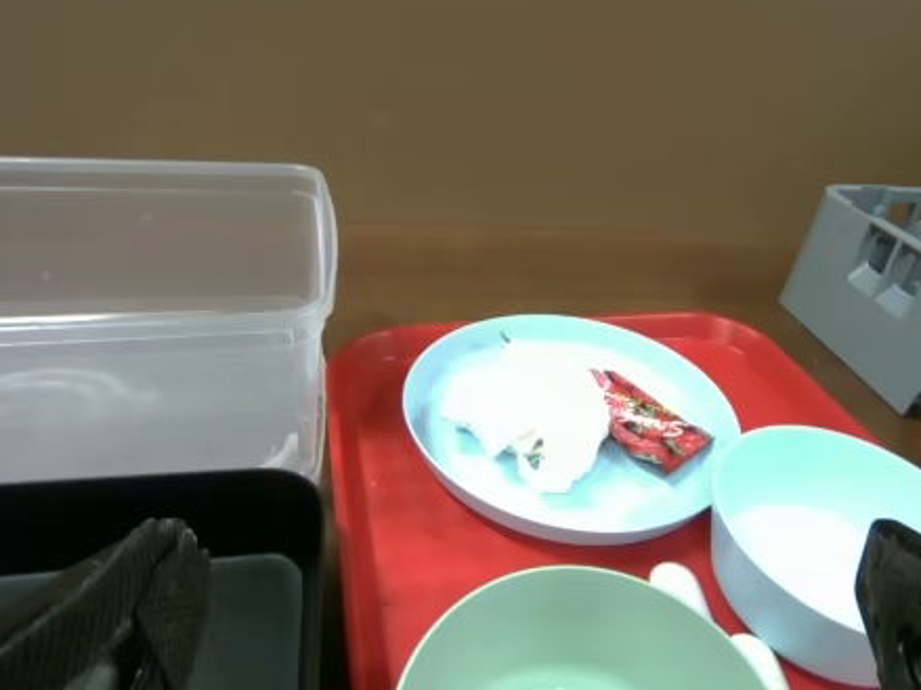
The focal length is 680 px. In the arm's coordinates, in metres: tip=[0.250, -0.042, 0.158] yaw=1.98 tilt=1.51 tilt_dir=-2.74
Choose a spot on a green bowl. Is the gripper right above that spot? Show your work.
Green bowl: at (554, 638)
Where the gripper would land: below the picture
Offset right in the picture ≈ 0.028 m
Offset up in the picture ≈ 0.095 m
Picture right, in the arm's axes = (cos(yaw), sin(yaw)) = (cos(1.98), sin(1.98)) = (-0.398, 0.917)
Picture up, in the arm's axes = (-sin(yaw), cos(yaw)) = (-0.917, -0.398)
Move = offset right × picture right + offset up × picture up = 0.028 × (-0.398, 0.917) + 0.095 × (-0.917, -0.398) = (-0.098, -0.012) m
Target = tip + move = (0.250, -0.042) + (-0.098, -0.012) = (0.152, -0.054) m
Distance to move = √((-0.098)² + (-0.012)²) = 0.099 m
Lined up (within 0.02 m)? 0.099 ≥ 0.02, so no
